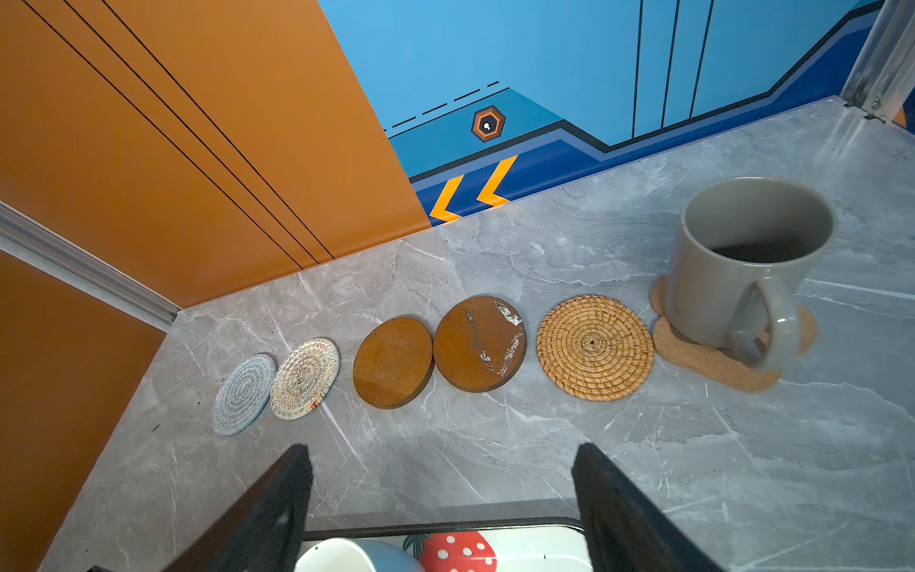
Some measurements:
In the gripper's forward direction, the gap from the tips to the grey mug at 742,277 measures 12.3 cm.
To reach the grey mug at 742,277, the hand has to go right.
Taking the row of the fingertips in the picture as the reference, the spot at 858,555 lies below it.
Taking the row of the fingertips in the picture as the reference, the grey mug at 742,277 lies above it.
